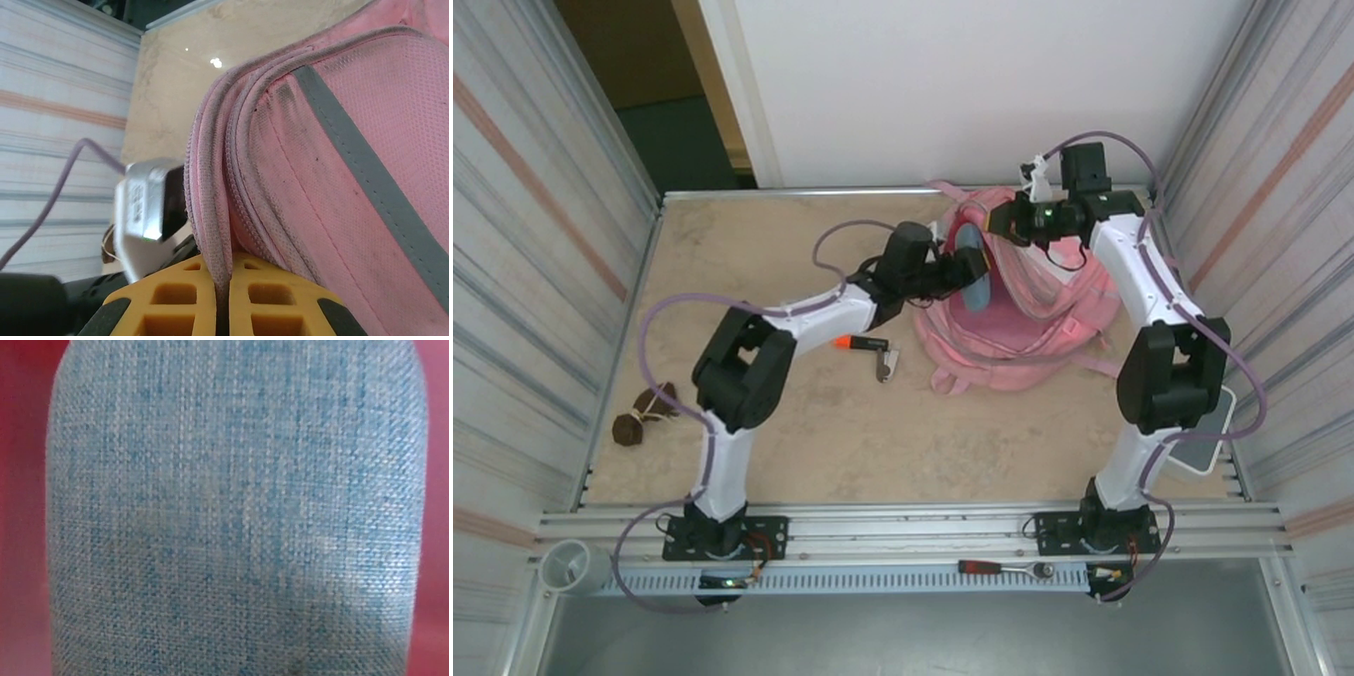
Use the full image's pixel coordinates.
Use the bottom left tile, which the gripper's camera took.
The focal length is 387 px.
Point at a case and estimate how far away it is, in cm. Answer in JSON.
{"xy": [235, 555], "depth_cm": 5.7}
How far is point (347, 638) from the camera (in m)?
0.057
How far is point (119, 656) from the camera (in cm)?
6.1
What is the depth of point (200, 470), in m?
0.057
